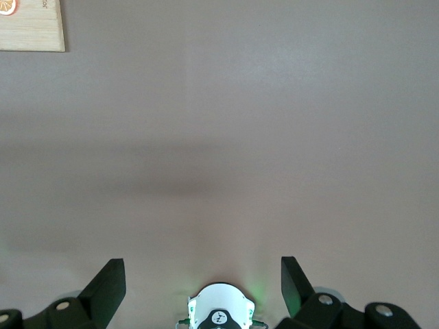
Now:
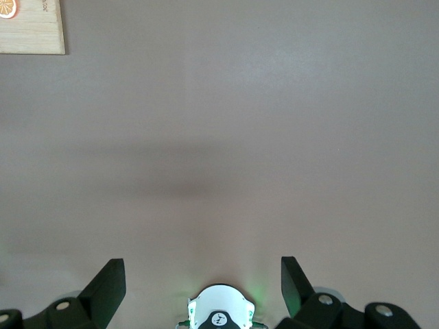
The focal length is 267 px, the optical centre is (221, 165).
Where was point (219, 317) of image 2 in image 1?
[219, 316]
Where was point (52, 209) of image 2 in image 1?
[52, 207]
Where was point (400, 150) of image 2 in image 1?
[401, 149]
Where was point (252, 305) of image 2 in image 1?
[252, 303]
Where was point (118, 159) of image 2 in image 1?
[118, 157]
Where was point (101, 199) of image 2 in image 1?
[101, 197]
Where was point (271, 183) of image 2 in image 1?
[272, 181]
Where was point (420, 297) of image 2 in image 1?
[420, 296]
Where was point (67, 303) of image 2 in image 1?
on the gripper
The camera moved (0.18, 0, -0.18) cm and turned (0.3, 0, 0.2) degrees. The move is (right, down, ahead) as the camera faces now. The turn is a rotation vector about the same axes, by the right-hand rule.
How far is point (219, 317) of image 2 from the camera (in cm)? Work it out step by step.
Match in image 1: (219, 316)
Lens distortion: small
With the camera's turn undone = (219, 316) rotated by (-0.3, 0, -0.2) degrees = (220, 318)
Parallax in x = 220 - 219 = 1 px, too small to triangulate
Depth ≈ 65.2 cm
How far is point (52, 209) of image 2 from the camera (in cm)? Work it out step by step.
Match in image 1: (52, 207)
Lens distortion: small
With the camera's turn undone = (52, 207) rotated by (-0.3, 0, -0.2) degrees = (52, 209)
Parallax in x = 52 - 52 = 0 px, too small to triangulate
Depth ≈ 71.1 cm
